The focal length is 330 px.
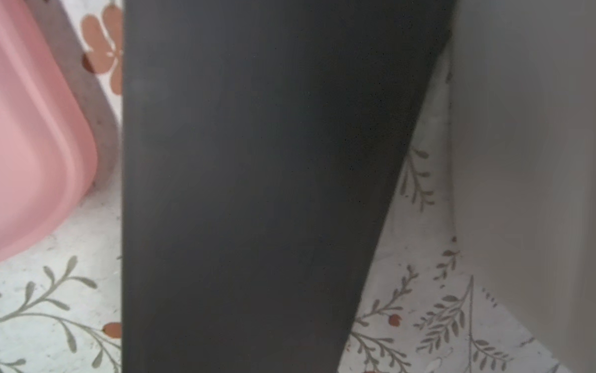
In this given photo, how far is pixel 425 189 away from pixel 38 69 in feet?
0.39

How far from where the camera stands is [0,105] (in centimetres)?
6.9

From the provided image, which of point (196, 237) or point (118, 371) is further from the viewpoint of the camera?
point (118, 371)

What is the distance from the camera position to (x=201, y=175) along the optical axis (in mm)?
75

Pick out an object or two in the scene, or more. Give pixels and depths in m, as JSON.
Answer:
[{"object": "black case", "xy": [264, 179], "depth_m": 0.080}]

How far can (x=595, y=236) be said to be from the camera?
0.226 feet

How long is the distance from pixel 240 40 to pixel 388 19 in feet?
0.10

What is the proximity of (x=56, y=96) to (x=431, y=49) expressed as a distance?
0.284 feet

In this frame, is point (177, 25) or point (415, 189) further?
point (415, 189)

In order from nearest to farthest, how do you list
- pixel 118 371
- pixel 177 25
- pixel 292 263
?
pixel 177 25
pixel 292 263
pixel 118 371

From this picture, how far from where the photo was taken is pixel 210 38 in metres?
0.07

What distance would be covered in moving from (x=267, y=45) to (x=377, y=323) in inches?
4.40

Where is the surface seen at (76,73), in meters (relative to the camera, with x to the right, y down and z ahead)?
(-0.059, -0.028, 0.085)

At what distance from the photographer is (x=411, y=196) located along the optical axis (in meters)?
0.12

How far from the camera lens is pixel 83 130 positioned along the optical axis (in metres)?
0.08

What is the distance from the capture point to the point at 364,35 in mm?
77

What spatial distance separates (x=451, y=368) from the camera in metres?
0.16

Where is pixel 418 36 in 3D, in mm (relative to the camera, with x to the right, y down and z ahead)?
(25, -29, 80)
